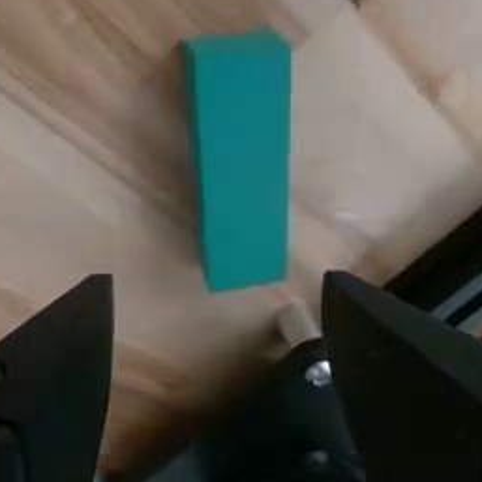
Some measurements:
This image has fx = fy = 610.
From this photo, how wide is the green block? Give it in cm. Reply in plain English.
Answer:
From the image, the width of the green block is estimated at 2.4 cm.
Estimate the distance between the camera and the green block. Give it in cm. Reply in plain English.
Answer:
From the viewpoint of this photo, the green block is 14.6 cm away.
